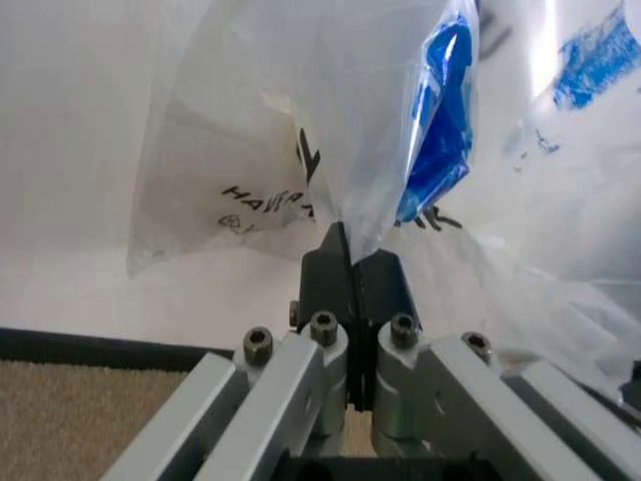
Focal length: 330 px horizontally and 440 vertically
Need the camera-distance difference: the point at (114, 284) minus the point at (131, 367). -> -3.4 in
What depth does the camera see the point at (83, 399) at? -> 17.2 in
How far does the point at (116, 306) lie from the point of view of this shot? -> 16.2 in
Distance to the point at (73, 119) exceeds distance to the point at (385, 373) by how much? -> 7.0 in
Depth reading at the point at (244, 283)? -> 16.7 in
